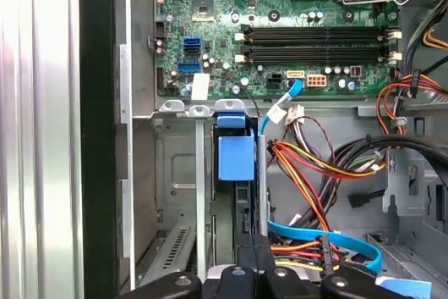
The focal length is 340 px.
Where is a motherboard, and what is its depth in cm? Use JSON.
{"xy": [256, 13], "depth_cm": 33.7}
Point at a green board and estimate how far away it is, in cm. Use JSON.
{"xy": [201, 8], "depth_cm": 33.6}
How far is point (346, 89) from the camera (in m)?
0.34
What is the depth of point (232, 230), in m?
0.20
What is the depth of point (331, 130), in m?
0.35
